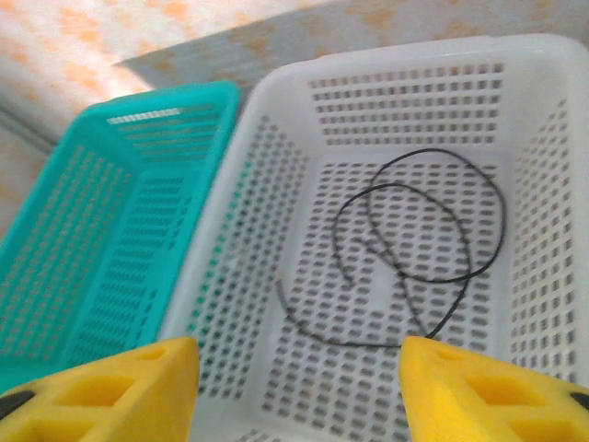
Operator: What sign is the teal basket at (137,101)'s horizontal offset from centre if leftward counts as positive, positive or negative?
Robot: positive
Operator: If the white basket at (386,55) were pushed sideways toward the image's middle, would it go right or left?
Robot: left
